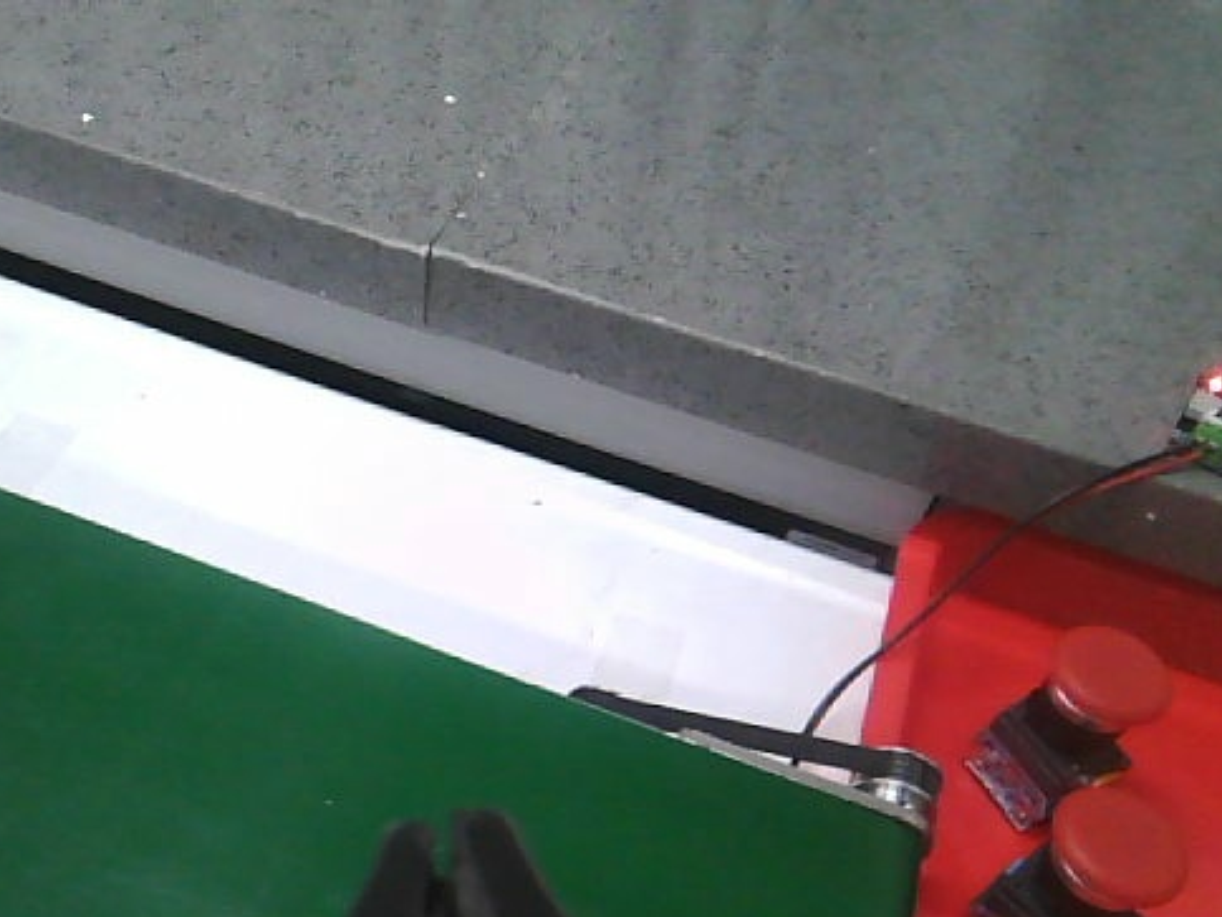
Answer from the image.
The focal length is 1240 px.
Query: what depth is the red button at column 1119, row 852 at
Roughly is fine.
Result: 36 centimeters
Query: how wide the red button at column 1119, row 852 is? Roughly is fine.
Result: 4 centimeters
